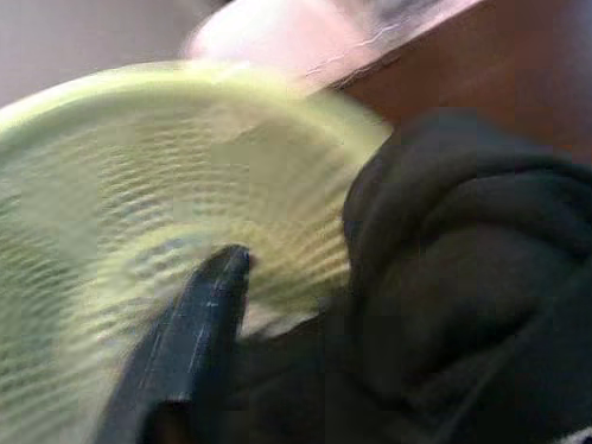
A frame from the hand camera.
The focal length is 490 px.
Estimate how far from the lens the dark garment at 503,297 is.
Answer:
I'd estimate 69 millimeters.
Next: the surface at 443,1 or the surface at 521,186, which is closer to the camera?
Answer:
The surface at 521,186 sits closer.
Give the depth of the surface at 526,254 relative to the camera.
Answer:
Somewhere near 69 millimeters.
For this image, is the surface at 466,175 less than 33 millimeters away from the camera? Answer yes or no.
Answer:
no
